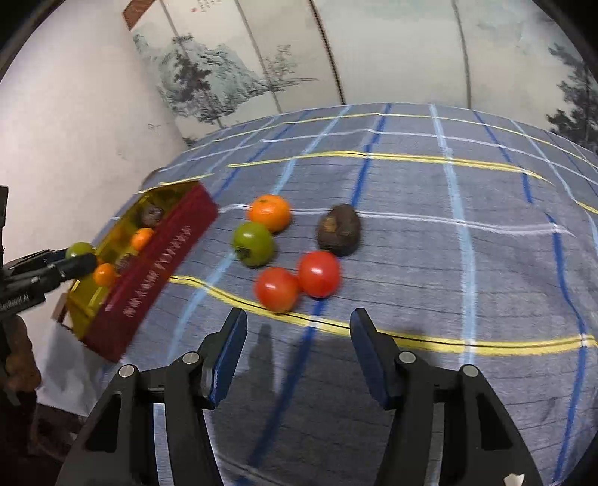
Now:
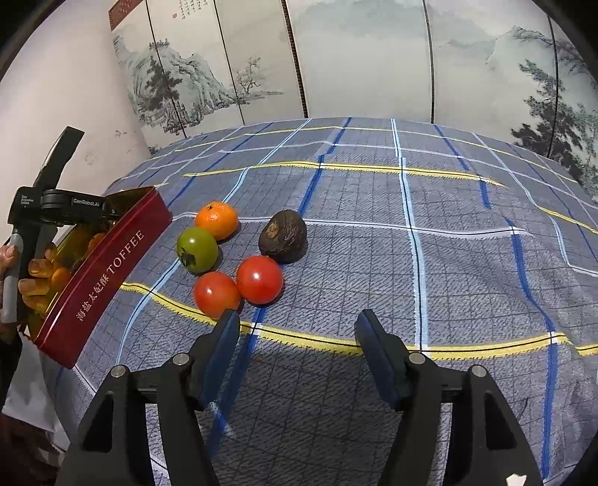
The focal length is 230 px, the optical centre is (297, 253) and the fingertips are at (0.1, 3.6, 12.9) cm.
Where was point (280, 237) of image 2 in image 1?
[339, 231]
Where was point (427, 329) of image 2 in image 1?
[474, 324]
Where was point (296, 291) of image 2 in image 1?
[353, 285]
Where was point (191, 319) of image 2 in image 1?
[251, 312]
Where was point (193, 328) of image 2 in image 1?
[253, 321]
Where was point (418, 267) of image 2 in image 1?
[466, 263]
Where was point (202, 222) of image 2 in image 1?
[256, 216]
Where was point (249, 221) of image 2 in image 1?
[301, 213]
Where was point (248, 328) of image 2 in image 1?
[309, 321]
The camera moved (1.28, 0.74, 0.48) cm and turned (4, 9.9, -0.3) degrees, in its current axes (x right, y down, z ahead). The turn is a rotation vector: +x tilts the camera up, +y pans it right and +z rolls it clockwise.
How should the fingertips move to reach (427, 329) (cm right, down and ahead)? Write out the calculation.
Same point in image 1: (474, 324)
Lens distortion: too large to triangulate
Depth ≈ 11.6 cm
Right of the camera ≈ 7.8 cm
Down from the camera ≈ 4.6 cm
Offset = (right, down, depth) − fingertips = (7.8, 4.6, 11.6) − (0.1, 3.6, 12.9) = (7.7, 1.0, -1.3) cm
Is that point where the fingertips would close? no
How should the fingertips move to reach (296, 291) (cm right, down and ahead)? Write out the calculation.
Same point in image 1: (353, 285)
Lens distortion: too large to triangulate
Depth ≈ 15.4 cm
Right of the camera = (x − centre x) × depth / focal length = (296 − 297) × 15.4 / 230 = -0.1 cm
Down from the camera = (y − centre y) × depth / focal length = (291 − 253) × 15.4 / 230 = 2.5 cm
Offset = (right, down, depth) − fingertips = (-0.1, 2.5, 15.4) − (0.1, 3.6, 12.9) = (-0.2, -1.1, 2.5) cm
Is that point where the fingertips would close? no
